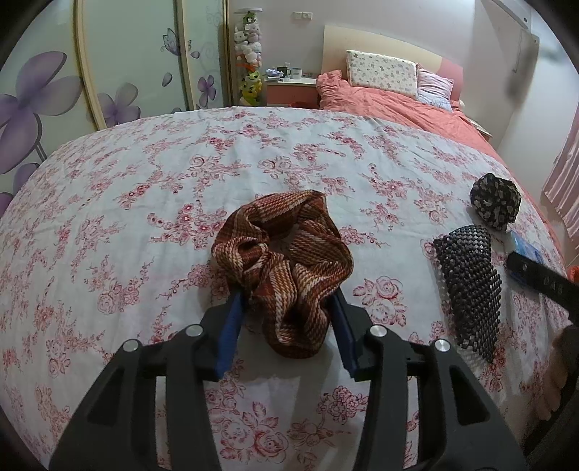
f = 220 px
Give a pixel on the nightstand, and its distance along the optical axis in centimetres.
[293, 91], 154.1cm
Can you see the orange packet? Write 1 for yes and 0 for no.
0
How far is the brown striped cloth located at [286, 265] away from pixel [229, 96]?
225.2cm
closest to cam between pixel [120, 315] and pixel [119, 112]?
pixel [120, 315]
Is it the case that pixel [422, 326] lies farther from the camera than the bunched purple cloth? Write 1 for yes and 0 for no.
not in this picture
